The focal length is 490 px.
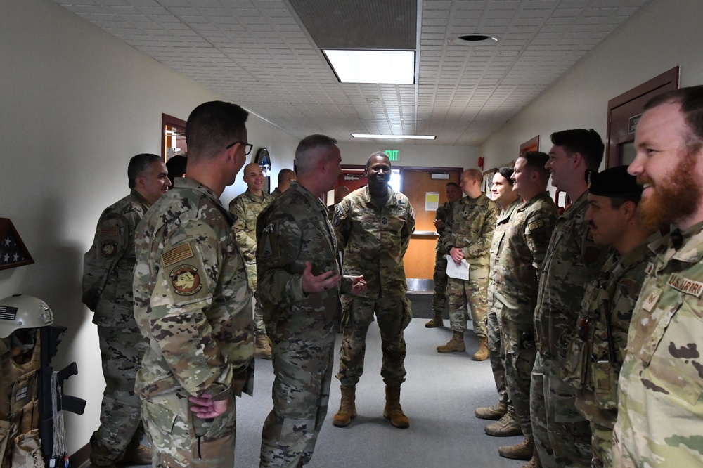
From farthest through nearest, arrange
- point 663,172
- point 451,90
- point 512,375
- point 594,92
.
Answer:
point 451,90, point 594,92, point 512,375, point 663,172

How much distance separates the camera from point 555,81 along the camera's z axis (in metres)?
4.07

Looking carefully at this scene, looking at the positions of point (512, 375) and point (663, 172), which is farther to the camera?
point (512, 375)

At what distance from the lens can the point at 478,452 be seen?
2840 mm

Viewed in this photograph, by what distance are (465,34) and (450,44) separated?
0.65 ft

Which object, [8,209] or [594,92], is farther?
[594,92]

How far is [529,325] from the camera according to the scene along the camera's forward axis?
2.64 m

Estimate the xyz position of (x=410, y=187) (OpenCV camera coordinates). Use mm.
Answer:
(1181, -929, 9648)

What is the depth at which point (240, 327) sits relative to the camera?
1.64m

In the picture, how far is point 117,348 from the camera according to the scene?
2469 mm

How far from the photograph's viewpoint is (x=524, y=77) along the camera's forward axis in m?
3.98

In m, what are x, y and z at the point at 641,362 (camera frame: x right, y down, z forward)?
(0.61, 0.27, 1.02)

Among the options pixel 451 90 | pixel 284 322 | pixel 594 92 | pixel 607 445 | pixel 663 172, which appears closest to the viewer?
pixel 663 172

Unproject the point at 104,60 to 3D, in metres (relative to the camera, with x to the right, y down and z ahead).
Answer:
(-1.51, -1.06, 2.96)

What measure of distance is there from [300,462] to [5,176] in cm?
185

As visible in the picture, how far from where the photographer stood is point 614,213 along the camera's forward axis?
5.47ft

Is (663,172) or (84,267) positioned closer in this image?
(663,172)

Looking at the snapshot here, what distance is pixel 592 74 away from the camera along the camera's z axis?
3205mm

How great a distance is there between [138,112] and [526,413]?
10.3 ft

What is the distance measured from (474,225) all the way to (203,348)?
383 cm

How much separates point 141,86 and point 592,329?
3.25 meters

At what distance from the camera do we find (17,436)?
191cm

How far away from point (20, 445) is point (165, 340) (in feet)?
3.52
